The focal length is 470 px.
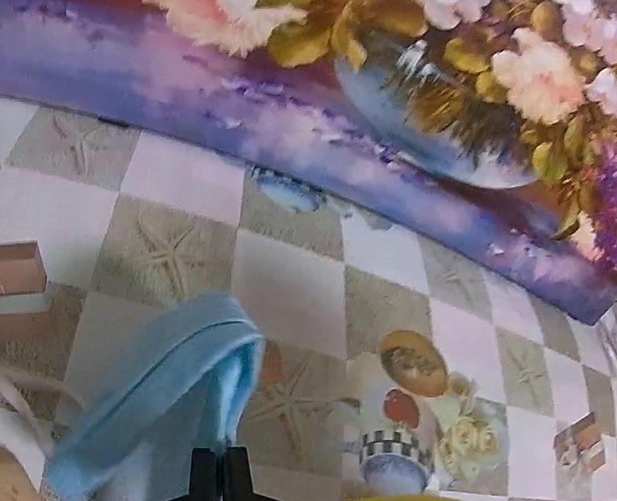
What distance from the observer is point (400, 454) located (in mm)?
224

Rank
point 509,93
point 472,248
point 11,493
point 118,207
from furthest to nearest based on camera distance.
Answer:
point 472,248
point 509,93
point 118,207
point 11,493

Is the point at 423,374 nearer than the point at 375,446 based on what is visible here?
No

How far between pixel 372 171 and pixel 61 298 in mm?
203

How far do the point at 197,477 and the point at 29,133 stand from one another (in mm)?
221

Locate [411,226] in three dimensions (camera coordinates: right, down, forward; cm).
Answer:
(7.4, -1.9, 32.8)

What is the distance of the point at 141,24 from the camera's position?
22.4cm

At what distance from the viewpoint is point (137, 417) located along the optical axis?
0.122 m

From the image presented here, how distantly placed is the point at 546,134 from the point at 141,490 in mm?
326

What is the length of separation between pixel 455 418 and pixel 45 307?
0.760 feet

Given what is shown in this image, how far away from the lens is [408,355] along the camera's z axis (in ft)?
0.863

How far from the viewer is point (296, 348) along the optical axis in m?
0.227

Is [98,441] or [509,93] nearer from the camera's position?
[98,441]

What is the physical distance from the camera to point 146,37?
22.9 centimetres

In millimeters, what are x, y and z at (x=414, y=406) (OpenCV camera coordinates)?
(62, 84, 245)

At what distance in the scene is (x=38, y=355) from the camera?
6.45 inches

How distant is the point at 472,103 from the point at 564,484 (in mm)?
276

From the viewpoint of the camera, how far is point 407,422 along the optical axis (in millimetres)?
237

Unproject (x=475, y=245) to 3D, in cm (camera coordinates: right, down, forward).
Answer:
(12.9, -0.8, 34.4)

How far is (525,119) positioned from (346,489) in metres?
0.256

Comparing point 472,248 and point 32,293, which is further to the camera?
point 472,248

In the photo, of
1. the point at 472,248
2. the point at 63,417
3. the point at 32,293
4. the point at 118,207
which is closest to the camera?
the point at 63,417

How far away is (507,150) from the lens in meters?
0.298
